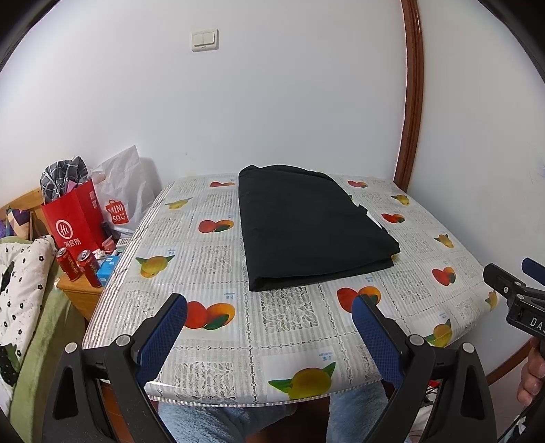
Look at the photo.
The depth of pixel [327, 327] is twenty-seven centimetres.
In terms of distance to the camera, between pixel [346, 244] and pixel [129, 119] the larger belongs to pixel [129, 119].
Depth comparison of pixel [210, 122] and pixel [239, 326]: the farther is pixel [210, 122].
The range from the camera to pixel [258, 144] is seventy-two centimetres.
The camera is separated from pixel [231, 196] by sixty-one centimetres.
